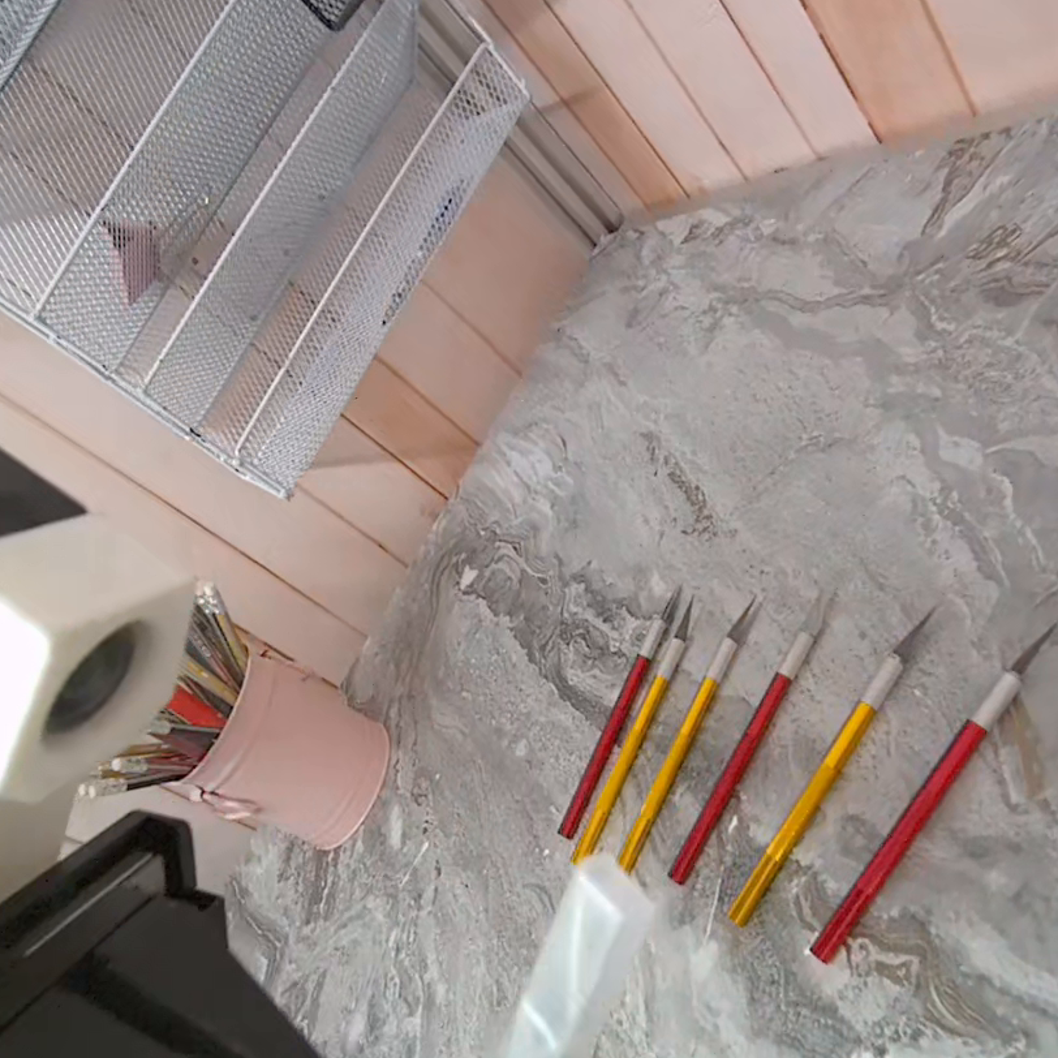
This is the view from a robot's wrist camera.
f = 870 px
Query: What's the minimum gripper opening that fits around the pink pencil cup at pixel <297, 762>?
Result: 11.1 centimeters.
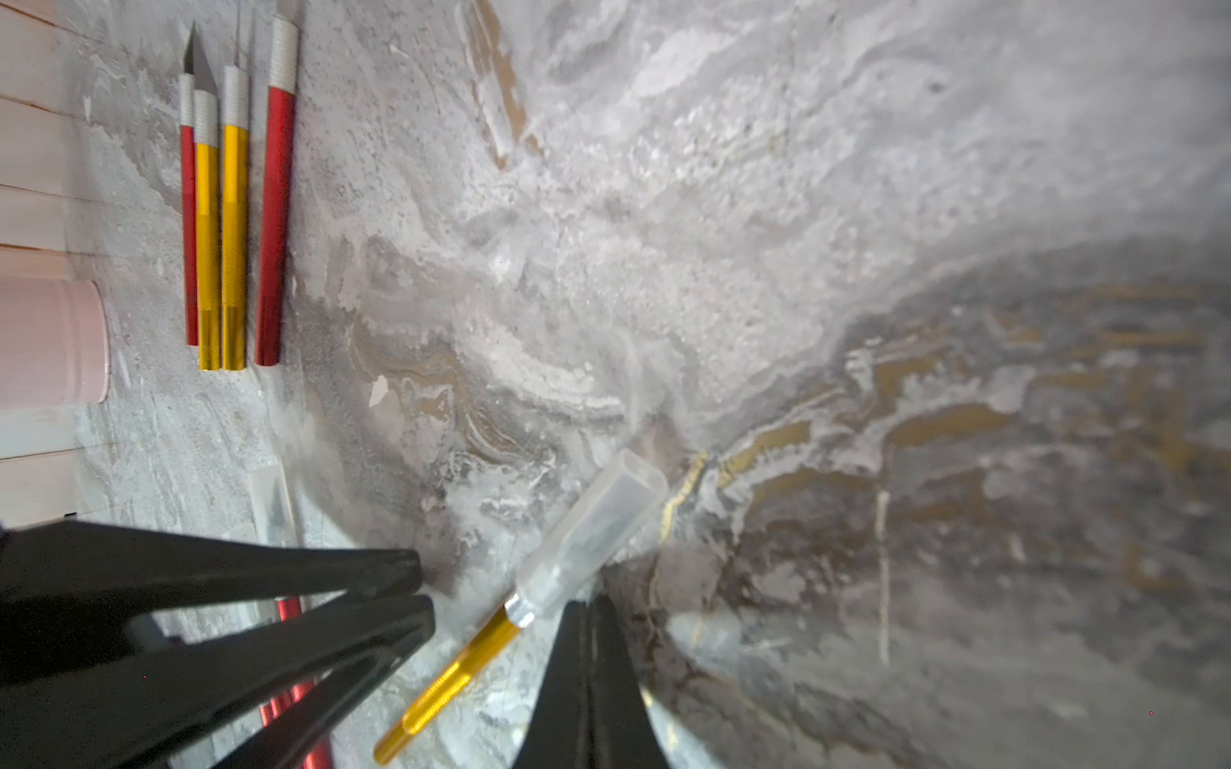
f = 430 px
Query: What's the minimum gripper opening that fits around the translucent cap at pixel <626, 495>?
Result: 1.3 centimeters.
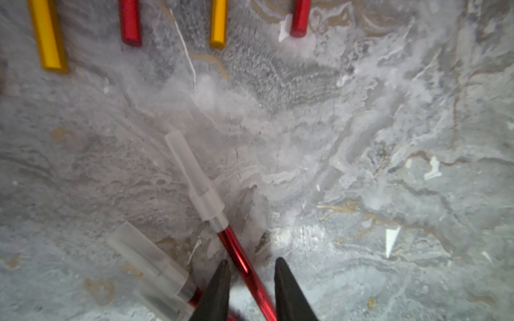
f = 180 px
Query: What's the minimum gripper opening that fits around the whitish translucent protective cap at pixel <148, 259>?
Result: 1.5 centimeters.
